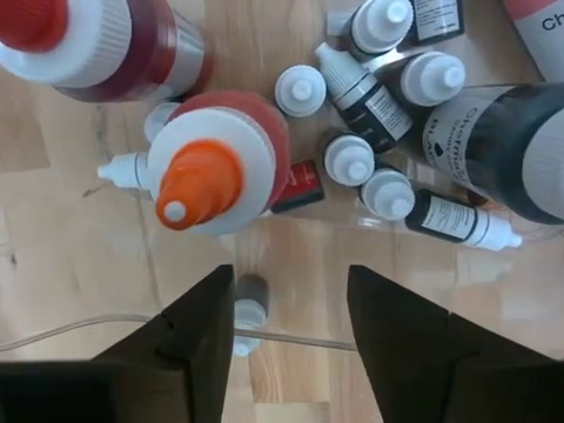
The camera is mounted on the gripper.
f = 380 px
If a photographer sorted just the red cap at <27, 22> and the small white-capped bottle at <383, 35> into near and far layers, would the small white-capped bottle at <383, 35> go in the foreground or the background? the background
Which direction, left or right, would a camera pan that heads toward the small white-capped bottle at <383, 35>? right
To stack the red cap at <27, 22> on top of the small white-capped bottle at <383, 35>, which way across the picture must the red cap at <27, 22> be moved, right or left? right
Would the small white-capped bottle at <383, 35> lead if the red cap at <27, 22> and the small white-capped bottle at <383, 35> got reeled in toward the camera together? no
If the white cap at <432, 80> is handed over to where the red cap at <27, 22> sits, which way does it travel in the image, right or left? left
